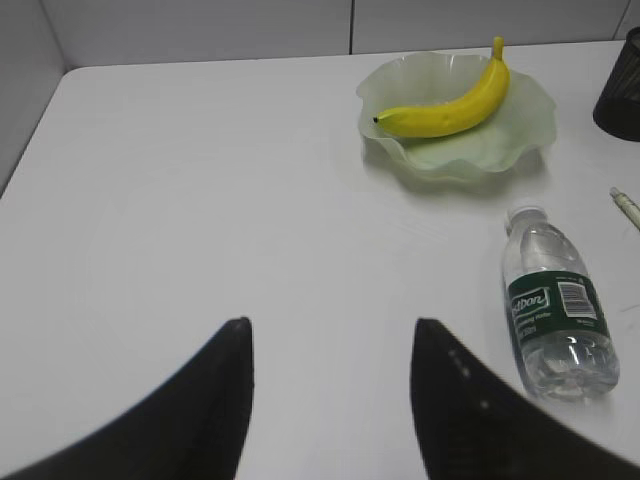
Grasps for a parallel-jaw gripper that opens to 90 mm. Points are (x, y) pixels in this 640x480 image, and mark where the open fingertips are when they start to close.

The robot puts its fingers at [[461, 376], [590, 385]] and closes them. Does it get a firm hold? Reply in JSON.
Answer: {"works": false, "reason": "finger_hits_object"}

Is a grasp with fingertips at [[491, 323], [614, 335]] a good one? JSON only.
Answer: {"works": true}

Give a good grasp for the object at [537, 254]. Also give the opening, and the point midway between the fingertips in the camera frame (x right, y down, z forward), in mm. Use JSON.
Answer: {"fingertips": [[486, 275], [601, 299]], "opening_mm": 86, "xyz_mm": [178, 52, 396]}

